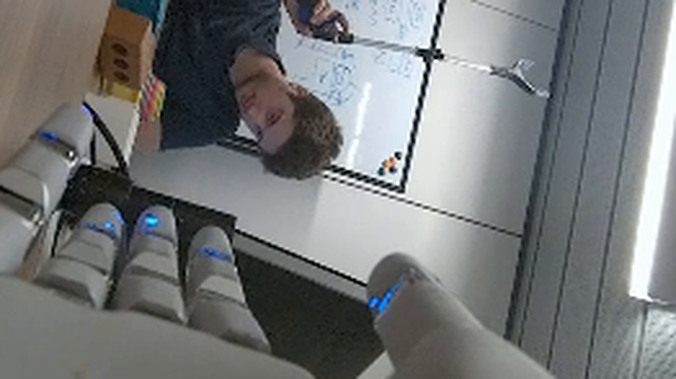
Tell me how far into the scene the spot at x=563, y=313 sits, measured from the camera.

Measured from the camera, the spot at x=563, y=313 is 224.2 centimetres away.

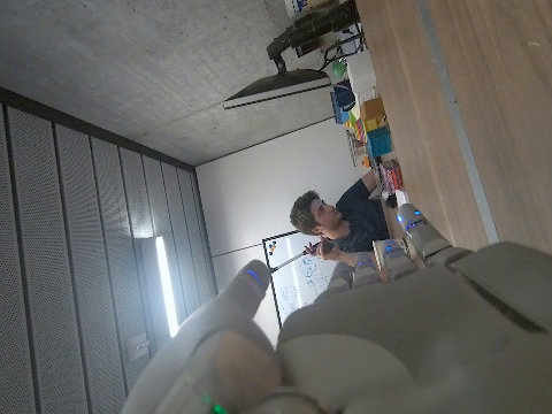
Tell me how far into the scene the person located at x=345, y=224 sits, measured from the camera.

Measured from the camera, the person located at x=345, y=224 is 132.4 centimetres away.

